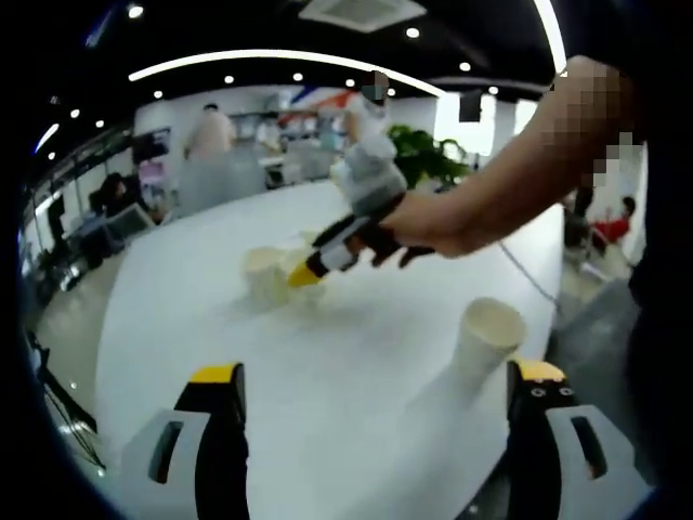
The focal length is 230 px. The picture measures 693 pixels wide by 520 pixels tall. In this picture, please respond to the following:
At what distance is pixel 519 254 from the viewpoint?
545 millimetres

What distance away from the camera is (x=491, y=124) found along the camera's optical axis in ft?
14.07

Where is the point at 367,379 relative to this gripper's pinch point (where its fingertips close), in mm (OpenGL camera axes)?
(-1, -82, -125)

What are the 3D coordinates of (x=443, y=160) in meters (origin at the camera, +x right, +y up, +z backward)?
(0.252, 0.368, -0.716)

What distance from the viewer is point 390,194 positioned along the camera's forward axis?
0.23 meters

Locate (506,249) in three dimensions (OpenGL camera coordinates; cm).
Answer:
(37.2, 4.7, -55.7)

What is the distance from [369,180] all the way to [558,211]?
155.8 cm

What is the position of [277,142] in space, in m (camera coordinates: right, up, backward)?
(-1.627, 2.174, -3.385)

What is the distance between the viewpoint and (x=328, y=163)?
2601 millimetres

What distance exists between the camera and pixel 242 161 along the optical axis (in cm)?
91.2

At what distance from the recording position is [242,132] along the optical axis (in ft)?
12.17

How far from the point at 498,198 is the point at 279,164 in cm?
295.4

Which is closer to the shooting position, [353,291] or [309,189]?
[353,291]

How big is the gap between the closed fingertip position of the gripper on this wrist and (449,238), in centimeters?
12.8

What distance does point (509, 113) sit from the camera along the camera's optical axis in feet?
12.61

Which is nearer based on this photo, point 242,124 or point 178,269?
point 178,269

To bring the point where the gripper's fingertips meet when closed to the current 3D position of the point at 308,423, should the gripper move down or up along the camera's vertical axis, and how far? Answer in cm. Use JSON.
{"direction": "down", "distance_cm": 11.3}

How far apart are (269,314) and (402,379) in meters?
0.22

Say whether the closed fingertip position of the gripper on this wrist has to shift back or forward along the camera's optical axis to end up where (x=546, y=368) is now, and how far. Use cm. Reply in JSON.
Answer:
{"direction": "back", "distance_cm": 3.6}

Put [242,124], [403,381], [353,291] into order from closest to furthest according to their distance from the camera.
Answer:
[403,381] → [353,291] → [242,124]

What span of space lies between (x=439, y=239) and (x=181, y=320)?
419 millimetres

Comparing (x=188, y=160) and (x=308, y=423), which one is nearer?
(x=308, y=423)

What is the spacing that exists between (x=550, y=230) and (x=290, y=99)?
5.62 meters

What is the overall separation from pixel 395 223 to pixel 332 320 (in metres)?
0.18

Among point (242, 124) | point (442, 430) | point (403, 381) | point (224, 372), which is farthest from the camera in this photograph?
point (242, 124)

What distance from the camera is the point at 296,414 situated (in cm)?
20.3

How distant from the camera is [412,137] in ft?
2.39
